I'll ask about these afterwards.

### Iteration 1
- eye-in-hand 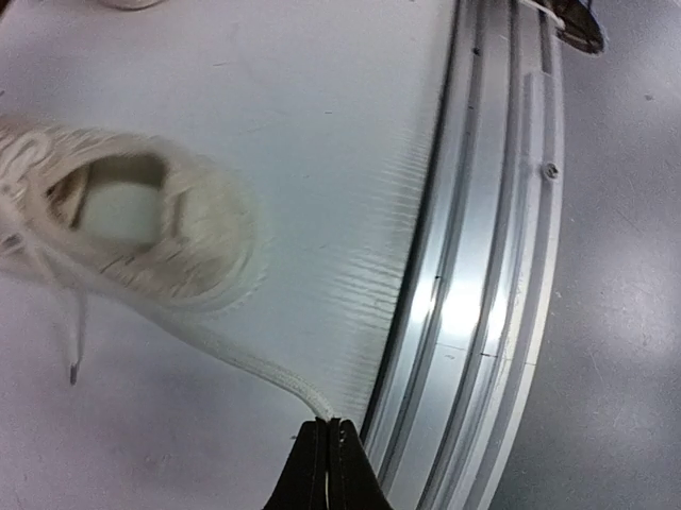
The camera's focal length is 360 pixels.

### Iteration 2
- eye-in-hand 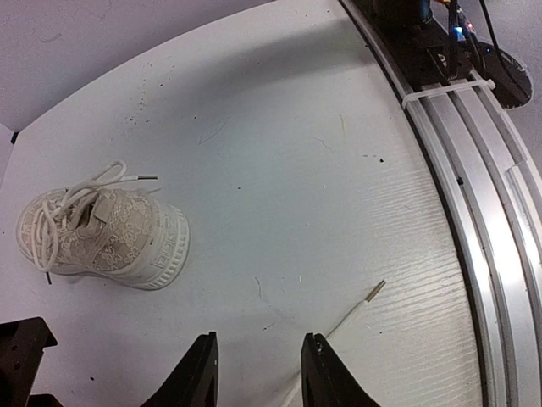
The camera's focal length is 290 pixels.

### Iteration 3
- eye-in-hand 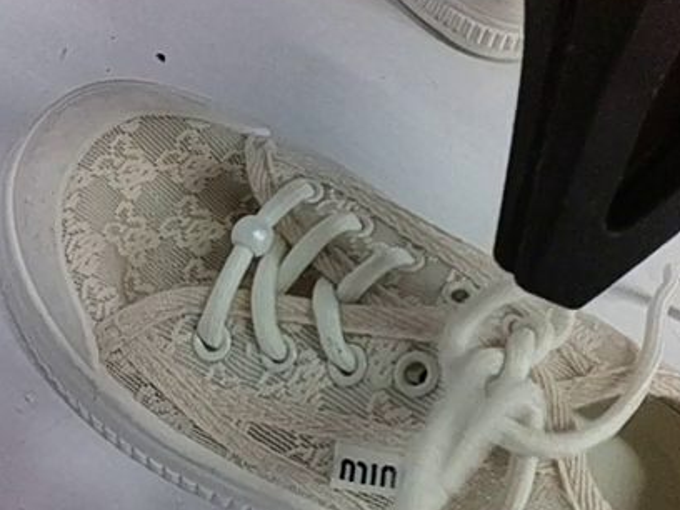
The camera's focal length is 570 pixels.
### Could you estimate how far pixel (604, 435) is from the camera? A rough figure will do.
Around 0.10 m.

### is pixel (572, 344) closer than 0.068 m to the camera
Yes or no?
No.

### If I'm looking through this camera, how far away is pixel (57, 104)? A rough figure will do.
Around 0.14 m.

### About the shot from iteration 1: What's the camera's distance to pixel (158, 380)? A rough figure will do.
Around 0.18 m.

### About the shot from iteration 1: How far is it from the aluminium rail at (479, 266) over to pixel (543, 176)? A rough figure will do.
Around 0.08 m.

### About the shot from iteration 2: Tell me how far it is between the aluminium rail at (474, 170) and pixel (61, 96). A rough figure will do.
Around 0.68 m.

